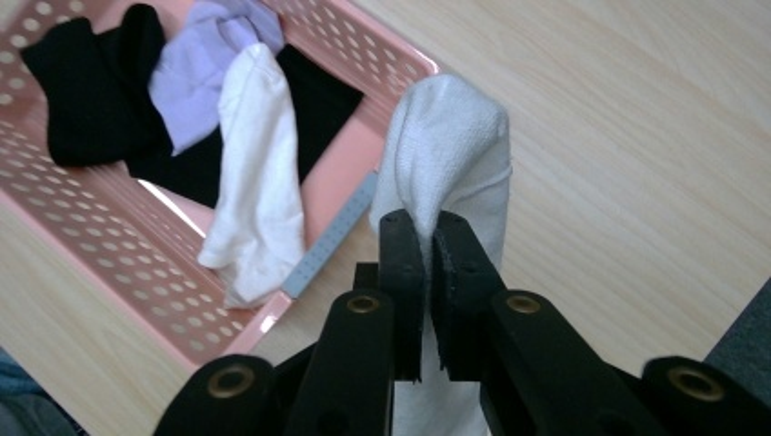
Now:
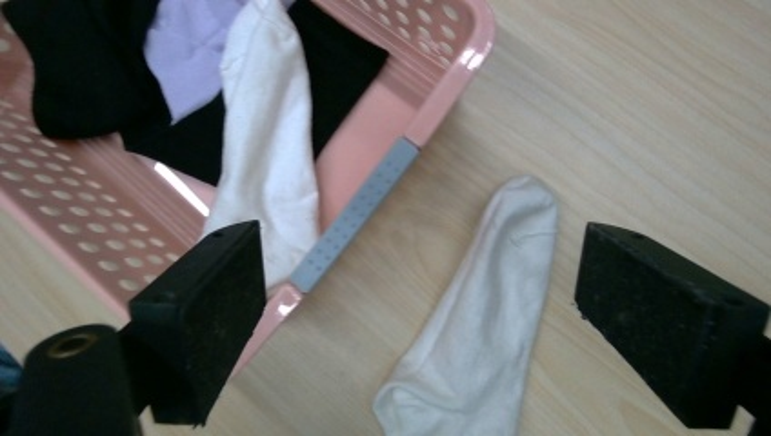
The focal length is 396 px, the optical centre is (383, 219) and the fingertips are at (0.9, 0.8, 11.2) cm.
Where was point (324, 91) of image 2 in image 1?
[308, 126]
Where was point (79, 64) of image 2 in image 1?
[90, 102]
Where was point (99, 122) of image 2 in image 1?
[106, 152]
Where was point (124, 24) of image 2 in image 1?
[132, 67]
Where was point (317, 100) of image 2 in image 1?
[302, 134]
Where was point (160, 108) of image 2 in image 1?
[163, 139]
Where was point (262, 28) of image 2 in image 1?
[255, 74]
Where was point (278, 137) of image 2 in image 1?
[269, 166]
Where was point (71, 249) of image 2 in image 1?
[92, 265]
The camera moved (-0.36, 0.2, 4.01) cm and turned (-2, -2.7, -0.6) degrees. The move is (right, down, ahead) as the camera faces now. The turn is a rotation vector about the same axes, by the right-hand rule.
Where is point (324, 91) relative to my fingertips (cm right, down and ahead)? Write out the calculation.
Match in image 1: (308, 126)
Lens distortion: small
With the camera's turn undone = (308, 126) rotated by (2, 2.7, 0.6) degrees = (328, 111)
Disparity in y = 111 - 91 = 20 px
Pixels from centre = 111 - 219 = -108 px
Depth = (focal length · move down - pixels from centre · move ahead) / disparity = (396 · 0.2 - (-108) · 4.01) / 20 = (79.2 - (-433.08)) / 20 = 512.28 / 20 = 25.6 cm
Right of the camera = (x - centre x) · depth / focal length = (324 - 383) · 25.6 / 396 = -3.8 cm
Down from the camera = (y - centre y) · depth / focal length = (91 - 219) · 25.6 / 396 = -8.3 cm
Offset = (right, down, depth) - fingertips = (-3.8, -8.3, 25.6) - (0.9, 0.8, 11.2) = (-4.7, -9.1, 14.4) cm
Would the fingertips close on that exact spot? no
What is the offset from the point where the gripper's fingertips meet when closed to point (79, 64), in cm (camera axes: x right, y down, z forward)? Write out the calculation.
Match in image 1: (90, 102)
Lens distortion: small
With the camera's turn undone = (90, 102) rotated by (2, 2.7, 0.6) degrees = (116, 88)
Disparity in x = 116 - 79 = 37 px
Pixels from centre = 116 - 383 = -267 px
Depth = (focal length · move right - pixels from centre · move ahead) / disparity = (396 · (-0.36) - (-267) · 4.01) / 37 = (-142.56 - (-1070.67)) / 37 = 928.11 / 37 = 25.1 cm
Right of the camera ≈ -19.5 cm
Down from the camera ≈ -9.9 cm
Offset = (right, down, depth) - fingertips = (-19.5, -9.9, 25.1) - (0.9, 0.8, 11.2) = (-20.4, -10.7, 13.9) cm
Would the fingertips close on that exact spot? no
